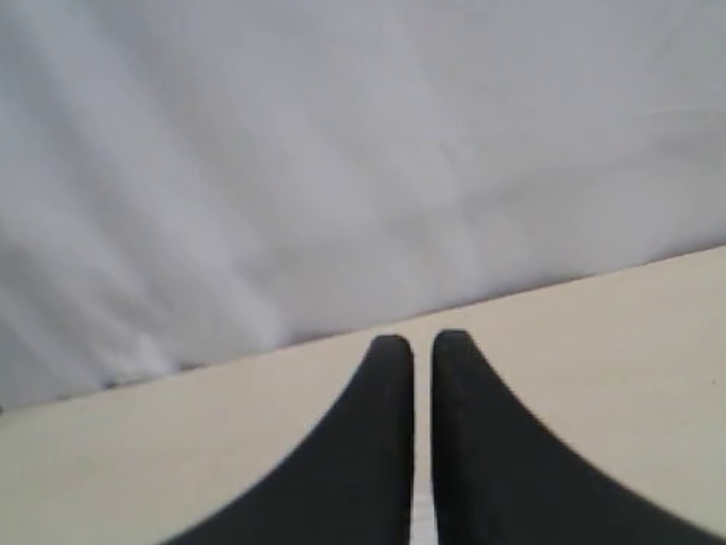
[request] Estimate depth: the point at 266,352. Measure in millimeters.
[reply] From the viewpoint of this photo, the point at 266,352 is 815 mm away.
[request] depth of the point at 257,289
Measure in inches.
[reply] From the lens, the point at 257,289 is about 30.1 in away.
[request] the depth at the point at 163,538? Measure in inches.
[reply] Seen from the camera, the point at 163,538 lies at a depth of 25.2 in.
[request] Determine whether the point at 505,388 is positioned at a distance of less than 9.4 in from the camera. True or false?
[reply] true
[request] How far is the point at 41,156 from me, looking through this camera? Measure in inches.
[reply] The point at 41,156 lies at roughly 27.4 in from the camera.
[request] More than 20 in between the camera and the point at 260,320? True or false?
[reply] true
